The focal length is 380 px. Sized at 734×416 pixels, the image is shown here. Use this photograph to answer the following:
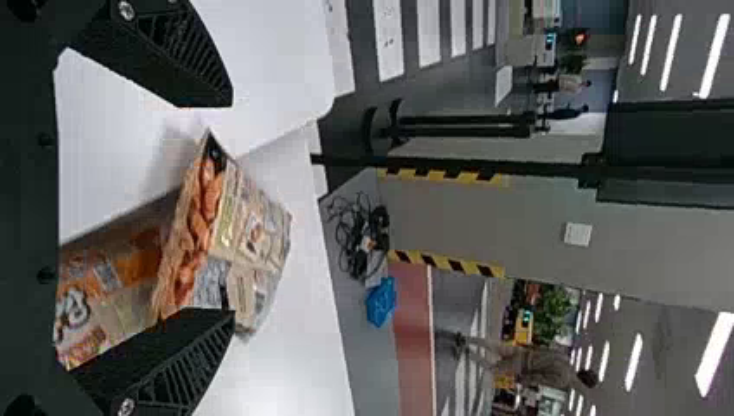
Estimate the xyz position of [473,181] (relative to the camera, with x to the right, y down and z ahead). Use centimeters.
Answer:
(57.7, -14.5, 216.0)

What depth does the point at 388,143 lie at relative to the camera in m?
2.427

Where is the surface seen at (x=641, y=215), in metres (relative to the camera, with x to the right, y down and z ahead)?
(1.343, 0.047, 1.866)

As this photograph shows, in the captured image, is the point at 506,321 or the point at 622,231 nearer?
the point at 622,231

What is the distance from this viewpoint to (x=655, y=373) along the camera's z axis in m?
5.457

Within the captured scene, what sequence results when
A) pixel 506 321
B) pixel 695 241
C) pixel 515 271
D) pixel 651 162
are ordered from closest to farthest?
1. pixel 651 162
2. pixel 695 241
3. pixel 515 271
4. pixel 506 321

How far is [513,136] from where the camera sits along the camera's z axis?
1.971 m

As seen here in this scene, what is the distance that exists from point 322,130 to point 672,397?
18.842 ft

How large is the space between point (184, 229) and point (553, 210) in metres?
2.079

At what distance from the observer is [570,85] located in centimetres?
1138.9

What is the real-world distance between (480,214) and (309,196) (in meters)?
1.822

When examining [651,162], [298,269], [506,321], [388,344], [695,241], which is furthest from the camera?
[506,321]

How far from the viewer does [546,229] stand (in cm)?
209.1

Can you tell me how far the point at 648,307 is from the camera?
611.6cm

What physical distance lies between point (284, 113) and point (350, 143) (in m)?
1.671

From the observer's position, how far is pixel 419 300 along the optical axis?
329.8 cm

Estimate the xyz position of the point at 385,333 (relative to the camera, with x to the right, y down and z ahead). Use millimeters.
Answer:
(92, 957, 2828)

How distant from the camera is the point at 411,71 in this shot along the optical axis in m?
2.769

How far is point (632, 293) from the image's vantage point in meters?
2.012

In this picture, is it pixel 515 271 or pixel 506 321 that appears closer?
pixel 515 271

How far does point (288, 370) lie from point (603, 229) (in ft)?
6.383

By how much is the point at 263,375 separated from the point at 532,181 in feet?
6.184

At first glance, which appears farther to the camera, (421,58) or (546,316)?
(546,316)
